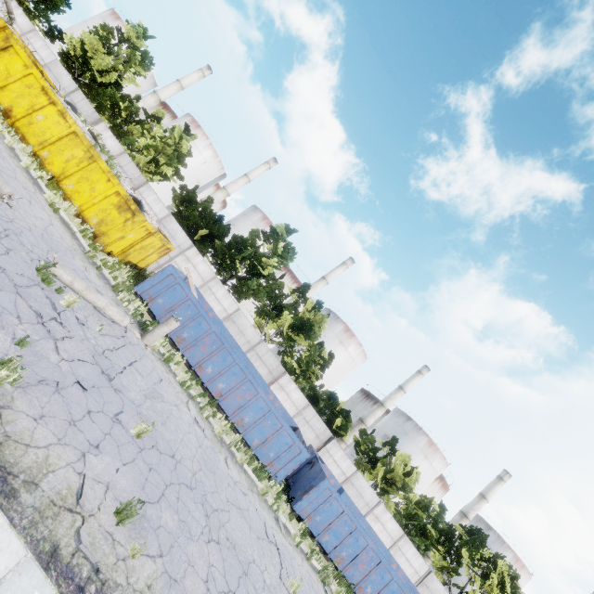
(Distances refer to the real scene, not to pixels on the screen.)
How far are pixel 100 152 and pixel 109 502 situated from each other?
17370mm

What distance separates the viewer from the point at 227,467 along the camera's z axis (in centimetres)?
1094

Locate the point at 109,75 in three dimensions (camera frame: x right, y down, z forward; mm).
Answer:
(-15663, -18540, 24875)

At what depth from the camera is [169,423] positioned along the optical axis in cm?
908

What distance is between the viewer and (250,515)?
9945mm

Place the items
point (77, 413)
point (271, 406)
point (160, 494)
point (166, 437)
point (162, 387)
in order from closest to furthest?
point (77, 413)
point (160, 494)
point (166, 437)
point (162, 387)
point (271, 406)

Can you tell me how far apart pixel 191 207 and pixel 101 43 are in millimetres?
15547

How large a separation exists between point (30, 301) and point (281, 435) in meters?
11.6

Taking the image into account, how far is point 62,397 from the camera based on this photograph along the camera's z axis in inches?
229

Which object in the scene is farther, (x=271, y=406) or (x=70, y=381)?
(x=271, y=406)

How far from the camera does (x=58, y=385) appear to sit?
5.88m

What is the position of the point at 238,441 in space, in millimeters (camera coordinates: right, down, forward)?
(-2635, 6556, 13492)

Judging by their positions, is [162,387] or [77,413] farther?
[162,387]

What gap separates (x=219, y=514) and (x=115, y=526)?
4043mm

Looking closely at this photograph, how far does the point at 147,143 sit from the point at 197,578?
91.7ft

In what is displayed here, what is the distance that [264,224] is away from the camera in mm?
53406

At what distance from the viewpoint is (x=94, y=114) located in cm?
2206

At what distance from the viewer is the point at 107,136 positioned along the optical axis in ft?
72.6

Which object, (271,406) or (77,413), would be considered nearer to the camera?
(77,413)

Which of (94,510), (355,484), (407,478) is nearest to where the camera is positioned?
(94,510)

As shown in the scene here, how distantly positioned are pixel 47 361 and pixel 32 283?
2.75 metres

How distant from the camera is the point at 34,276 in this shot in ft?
25.2

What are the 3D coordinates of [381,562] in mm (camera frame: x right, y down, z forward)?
(4117, 12891, 14398)
